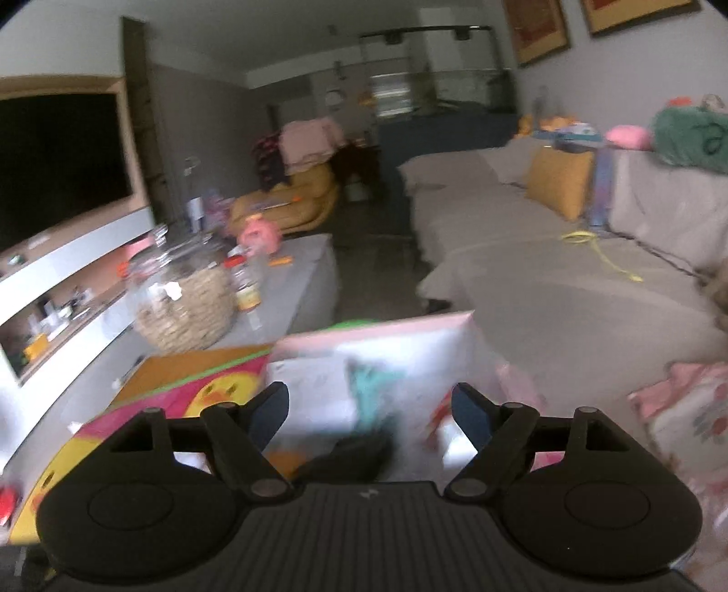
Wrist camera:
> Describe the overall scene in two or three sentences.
This is a cluttered living room, with a long grey sofa holding cushions and soft items on the right, and a dark screen and shelves on the left. In front are an open, pale box of mixed items, a colourful surface with yellow smiley faces and a big clear jar. Two black gripper fingers reach in from the bottom edge.
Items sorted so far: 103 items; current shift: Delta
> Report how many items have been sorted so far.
103 items
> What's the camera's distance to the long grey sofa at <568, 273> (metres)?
0.7 metres
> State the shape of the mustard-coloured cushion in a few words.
Roughly square
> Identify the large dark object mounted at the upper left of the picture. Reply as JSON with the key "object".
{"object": "television"}
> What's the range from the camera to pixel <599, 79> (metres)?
1.0 metres
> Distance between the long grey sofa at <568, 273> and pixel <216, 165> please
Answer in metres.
4.0 metres
